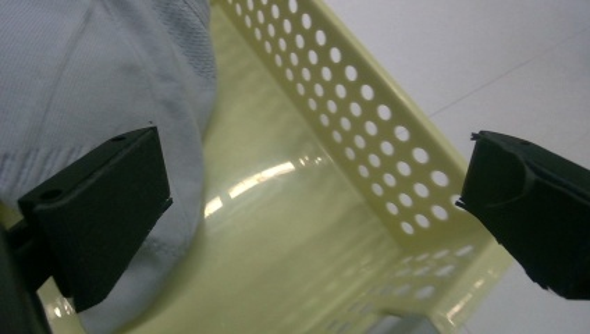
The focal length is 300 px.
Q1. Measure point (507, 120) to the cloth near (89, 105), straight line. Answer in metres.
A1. Estimated: 0.323 m.

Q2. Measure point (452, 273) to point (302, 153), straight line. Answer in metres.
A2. Estimated: 0.124 m.

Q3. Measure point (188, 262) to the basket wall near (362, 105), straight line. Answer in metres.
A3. Estimated: 0.136 m.

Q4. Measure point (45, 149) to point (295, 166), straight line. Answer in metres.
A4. Estimated: 0.138 m.

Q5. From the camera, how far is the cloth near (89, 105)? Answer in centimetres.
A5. The depth is 13.0 cm.

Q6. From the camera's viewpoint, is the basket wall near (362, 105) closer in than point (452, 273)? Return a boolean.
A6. False

